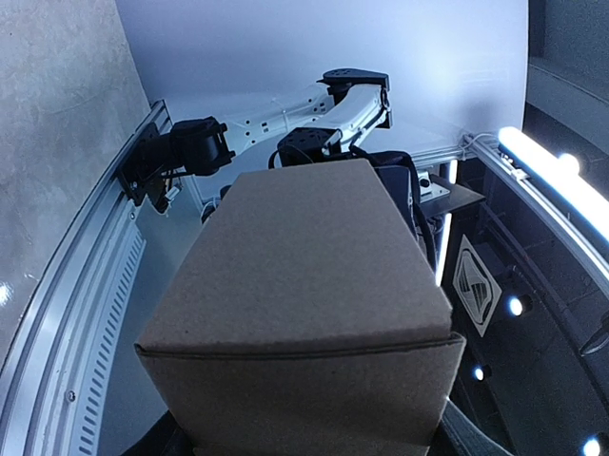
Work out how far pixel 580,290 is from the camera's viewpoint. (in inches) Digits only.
84.4

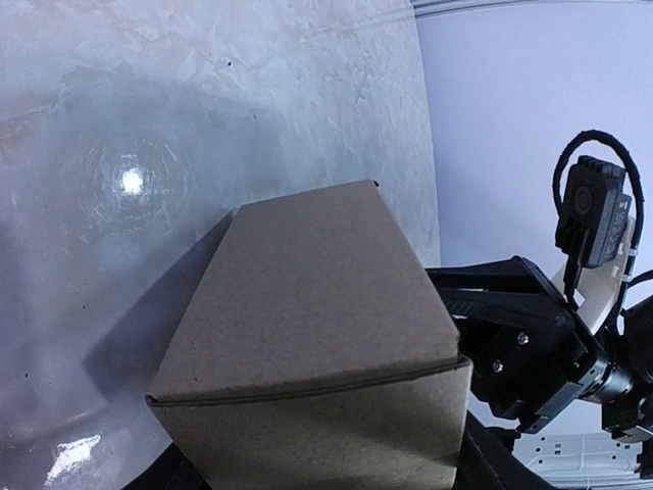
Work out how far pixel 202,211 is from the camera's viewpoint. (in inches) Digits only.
5.5

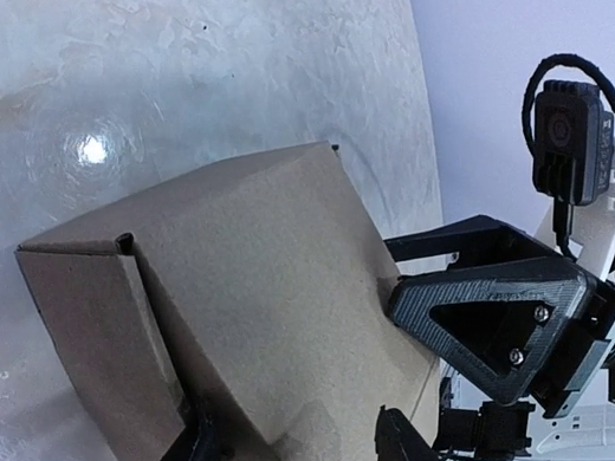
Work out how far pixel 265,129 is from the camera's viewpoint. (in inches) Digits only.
9.1

